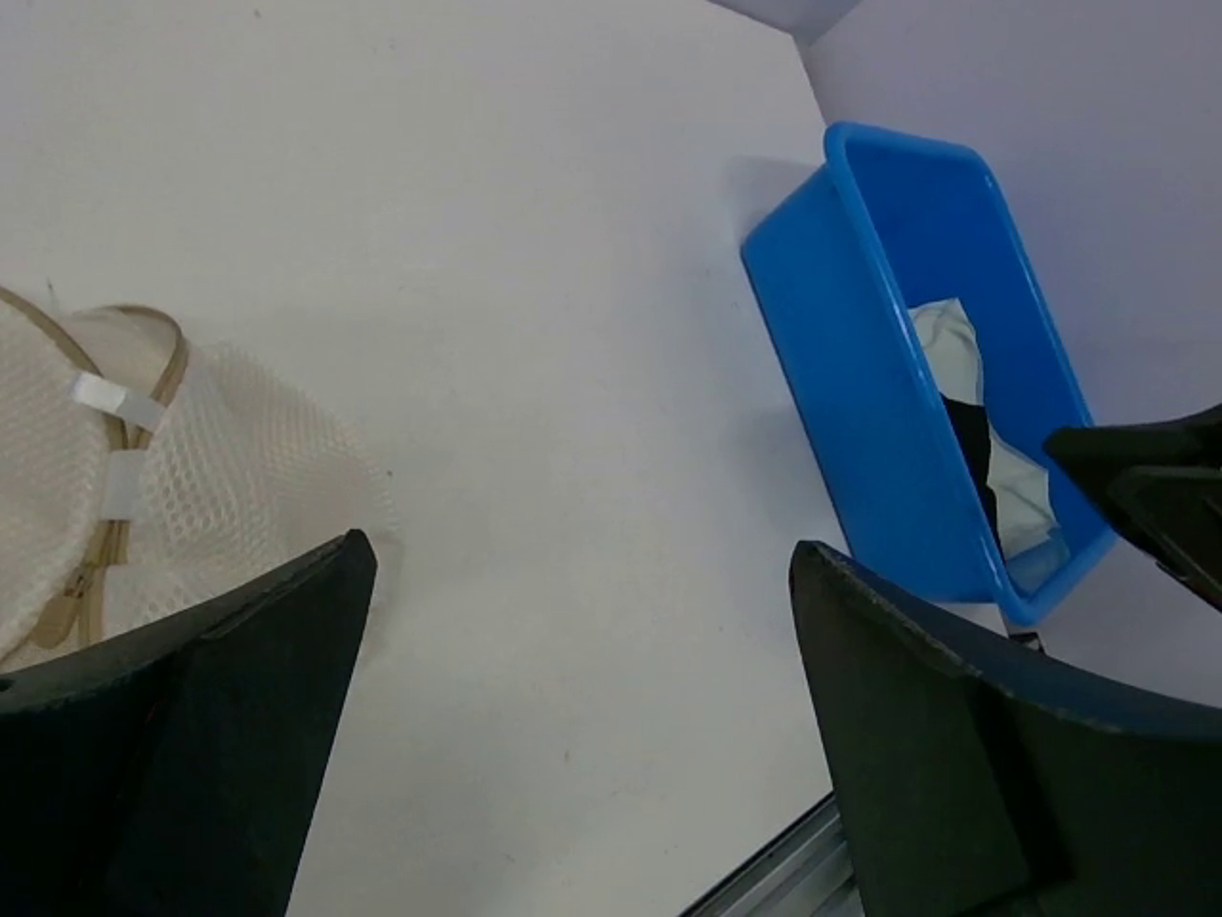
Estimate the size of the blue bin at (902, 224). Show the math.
Physical span: about 38.0 cm
Edge pixels: (835, 125), (1023, 623)
Span in pixels = sqrt((1023 - 835)^2 + (623 - 125)^2) = 532 px
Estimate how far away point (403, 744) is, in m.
0.354
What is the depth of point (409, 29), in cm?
47.9
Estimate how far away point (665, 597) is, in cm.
48.1
